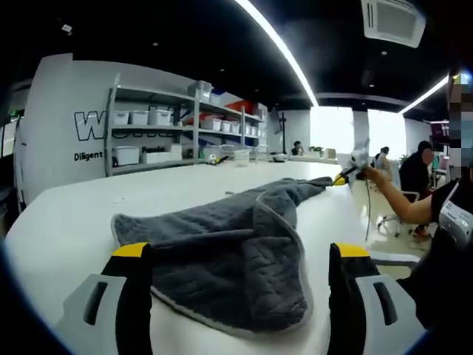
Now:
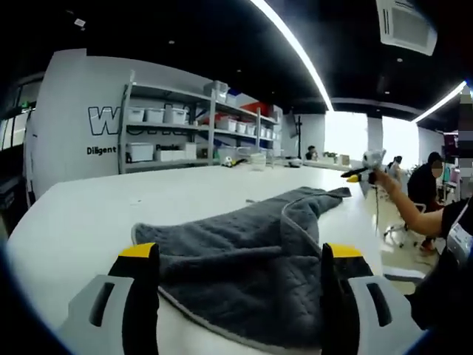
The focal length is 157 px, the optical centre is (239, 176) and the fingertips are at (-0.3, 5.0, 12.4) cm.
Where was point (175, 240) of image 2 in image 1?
[153, 229]
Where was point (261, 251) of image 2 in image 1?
[232, 233]
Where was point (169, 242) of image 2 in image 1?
[147, 231]
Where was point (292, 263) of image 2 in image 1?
[262, 244]
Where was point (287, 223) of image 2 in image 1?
[260, 208]
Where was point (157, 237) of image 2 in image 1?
[135, 228]
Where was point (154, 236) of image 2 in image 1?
[133, 226]
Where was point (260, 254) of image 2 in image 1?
[230, 236]
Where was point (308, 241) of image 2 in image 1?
[282, 224]
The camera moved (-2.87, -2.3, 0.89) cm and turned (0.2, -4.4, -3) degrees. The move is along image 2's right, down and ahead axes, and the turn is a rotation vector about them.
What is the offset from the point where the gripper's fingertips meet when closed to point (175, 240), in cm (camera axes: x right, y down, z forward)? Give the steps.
Same point in image 1: (153, 229)
Lens distortion: large, but it has little effect on this depth
With the camera's turn undone = (153, 229) rotated by (-0.2, 4.4, 3) degrees = (165, 223)
Disparity in y = 223 - 240 = -17 px
Pixels from centre = 223 - 176 = 47 px
Depth = (focal length * move down - pixels from centre * move ahead) / disparity = (157 * (-2.3) - 47 * 0.89) / (-17) = (-361.1 - 41.83) / (-17) = -402.93 / (-17) = 23.7 cm
Right of the camera ≈ -11.0 cm
Down from the camera ≈ 10.8 cm
Offset = (right, down, depth) - fingertips = (-11.0, 10.8, 23.7) - (-0.3, 5.0, 12.4) = (-10.7, 5.8, 11.3) cm
Would closing now pinch that exact spot? no
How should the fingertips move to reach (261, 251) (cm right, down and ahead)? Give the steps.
Same point in image 1: (232, 233)
Lens distortion: too large to triangulate
Depth ≈ 19.2 cm
Right of the camera ≈ 3.0 cm
Down from the camera ≈ 9.9 cm
Offset = (right, down, depth) - fingertips = (3.0, 9.9, 19.2) - (-0.3, 5.0, 12.4) = (3.3, 4.9, 6.8) cm
Would closing now pinch that exact spot? no
